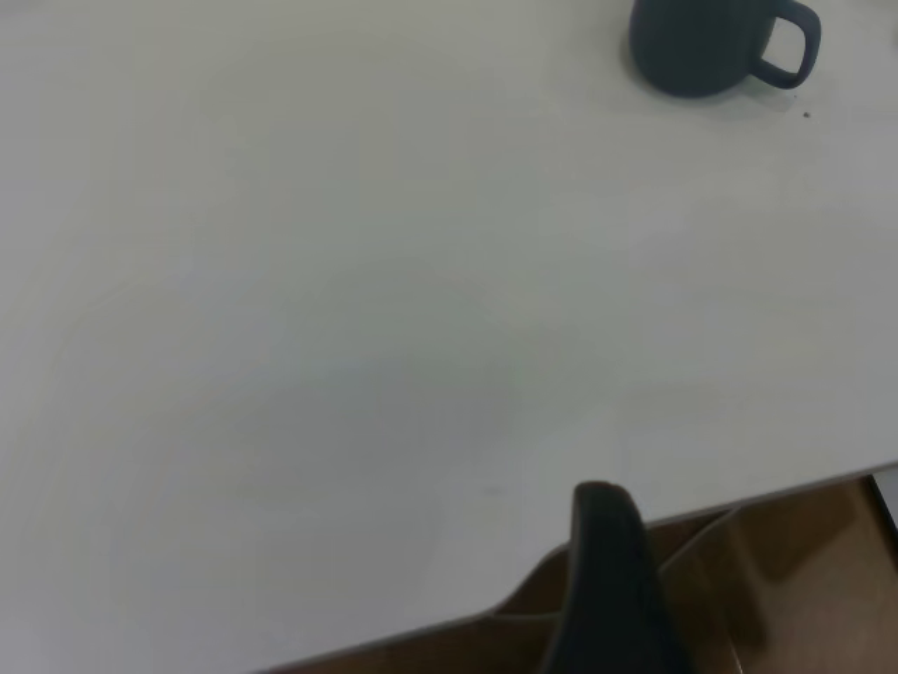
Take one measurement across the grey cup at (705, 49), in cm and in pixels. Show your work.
Physical size ≈ 12.1 cm
Endpoints: (629, 49), (820, 49)
Size in pixels = 820 − 629 = 191 px
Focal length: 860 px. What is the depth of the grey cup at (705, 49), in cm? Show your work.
Distance = focal length × physical size ÷ size in pixels = 860 × 12.1 ÷ 191 = 54.5 cm
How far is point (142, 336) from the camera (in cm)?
51.3
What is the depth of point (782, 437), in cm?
48.5
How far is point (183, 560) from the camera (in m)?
0.455
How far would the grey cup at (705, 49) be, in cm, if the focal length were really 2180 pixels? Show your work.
Distance = focal length × physical size ÷ size in pixels = 2180 × 12.1 ÷ 191 = 138.1 cm
